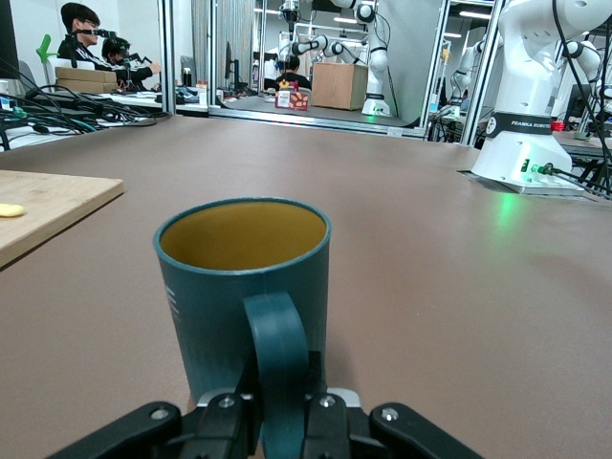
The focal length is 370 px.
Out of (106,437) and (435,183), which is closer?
(106,437)

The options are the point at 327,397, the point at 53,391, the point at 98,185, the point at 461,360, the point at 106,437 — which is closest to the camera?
the point at 106,437

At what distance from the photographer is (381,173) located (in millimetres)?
793

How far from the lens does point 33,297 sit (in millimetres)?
265

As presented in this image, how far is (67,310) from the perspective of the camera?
0.837 feet

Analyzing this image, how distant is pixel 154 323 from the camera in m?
0.251

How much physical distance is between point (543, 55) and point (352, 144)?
545mm

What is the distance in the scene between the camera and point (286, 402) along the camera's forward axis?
0.439 feet

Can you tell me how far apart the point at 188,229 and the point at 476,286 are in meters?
0.276

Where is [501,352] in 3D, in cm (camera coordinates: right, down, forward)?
(13.5, 8.3, 25.7)

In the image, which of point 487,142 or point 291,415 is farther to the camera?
point 487,142

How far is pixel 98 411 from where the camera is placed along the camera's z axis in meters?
0.182

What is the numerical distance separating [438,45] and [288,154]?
59.06 inches

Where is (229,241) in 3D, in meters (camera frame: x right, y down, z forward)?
(-0.044, 0.004, 0.205)

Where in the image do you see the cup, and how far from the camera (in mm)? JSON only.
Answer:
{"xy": [244, 287], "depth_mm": 141}

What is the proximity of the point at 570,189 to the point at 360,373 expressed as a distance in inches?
29.13

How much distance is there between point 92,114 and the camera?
1083 millimetres

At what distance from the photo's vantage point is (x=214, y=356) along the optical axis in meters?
0.155
